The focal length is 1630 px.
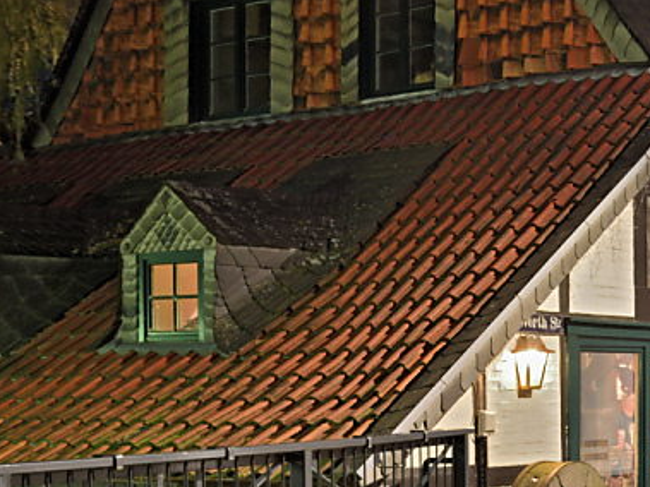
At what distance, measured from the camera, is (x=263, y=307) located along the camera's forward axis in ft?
42.9

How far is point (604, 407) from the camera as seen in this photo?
520 inches

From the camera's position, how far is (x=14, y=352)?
14675 mm

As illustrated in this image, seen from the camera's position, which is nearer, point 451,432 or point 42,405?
point 451,432

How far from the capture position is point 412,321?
11.9 m

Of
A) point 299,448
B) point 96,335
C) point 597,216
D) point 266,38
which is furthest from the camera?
point 266,38

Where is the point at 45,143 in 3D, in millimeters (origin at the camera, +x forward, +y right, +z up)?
(19087, -3214, 1166)

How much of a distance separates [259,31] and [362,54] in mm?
1504

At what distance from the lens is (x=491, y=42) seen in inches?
581

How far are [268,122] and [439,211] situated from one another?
3885 mm

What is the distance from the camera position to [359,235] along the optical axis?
13.4 meters

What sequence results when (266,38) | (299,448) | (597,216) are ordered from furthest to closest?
1. (266,38)
2. (597,216)
3. (299,448)

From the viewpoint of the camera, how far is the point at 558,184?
1252 centimetres

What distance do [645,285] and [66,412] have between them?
4.78 metres

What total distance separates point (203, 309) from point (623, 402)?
3527 mm

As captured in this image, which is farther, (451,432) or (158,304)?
(158,304)

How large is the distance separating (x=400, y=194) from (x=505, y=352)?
2109 millimetres

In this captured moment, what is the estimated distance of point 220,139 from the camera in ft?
54.7

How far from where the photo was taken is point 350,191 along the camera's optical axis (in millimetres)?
14075

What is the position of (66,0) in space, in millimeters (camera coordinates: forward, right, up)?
(20068, -3152, 2968)

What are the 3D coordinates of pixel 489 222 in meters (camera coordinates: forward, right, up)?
(12.56, 1.27, 0.16)

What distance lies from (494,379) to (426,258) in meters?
1.20
